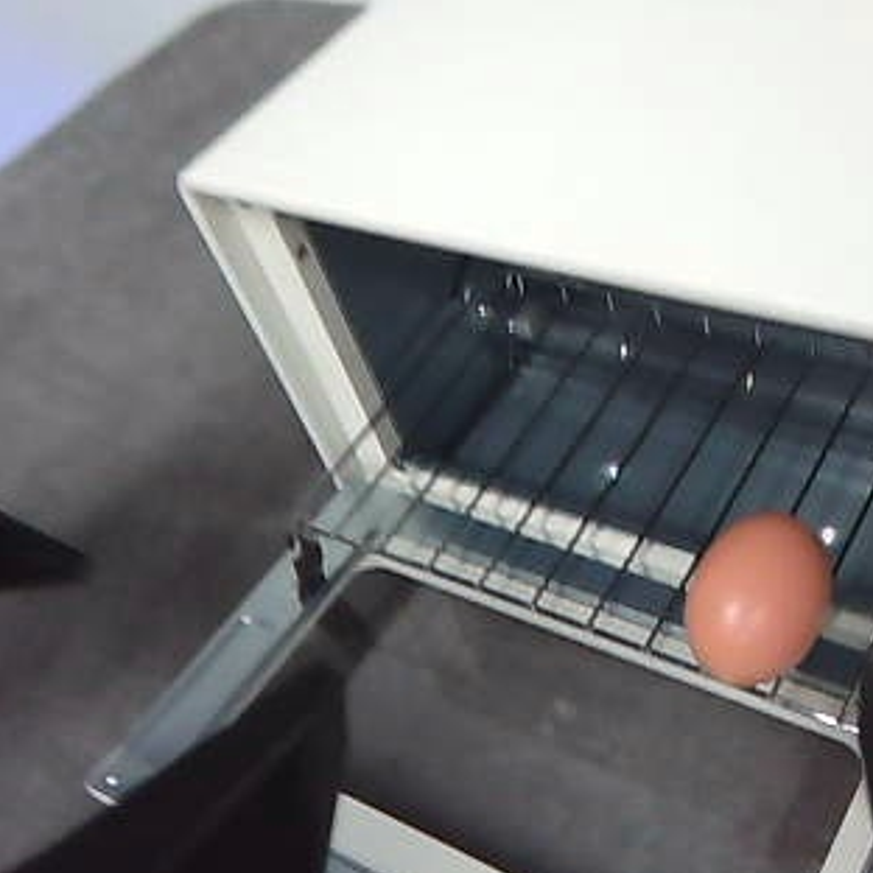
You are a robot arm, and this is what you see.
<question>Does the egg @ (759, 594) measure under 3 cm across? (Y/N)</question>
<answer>N</answer>
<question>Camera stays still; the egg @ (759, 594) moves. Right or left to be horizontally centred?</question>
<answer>left</answer>
